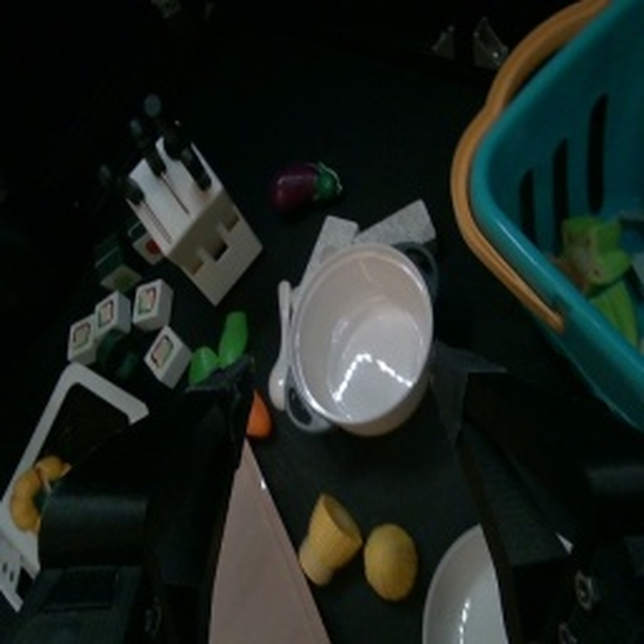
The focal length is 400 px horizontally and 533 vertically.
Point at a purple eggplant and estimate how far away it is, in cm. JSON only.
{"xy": [305, 182], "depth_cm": 42.9}
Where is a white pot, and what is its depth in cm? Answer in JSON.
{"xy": [366, 340], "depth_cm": 36.5}
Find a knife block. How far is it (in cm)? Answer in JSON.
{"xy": [197, 222], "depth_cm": 36.0}
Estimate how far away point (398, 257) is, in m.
0.324
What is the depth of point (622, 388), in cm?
18.1
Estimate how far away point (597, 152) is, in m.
0.288
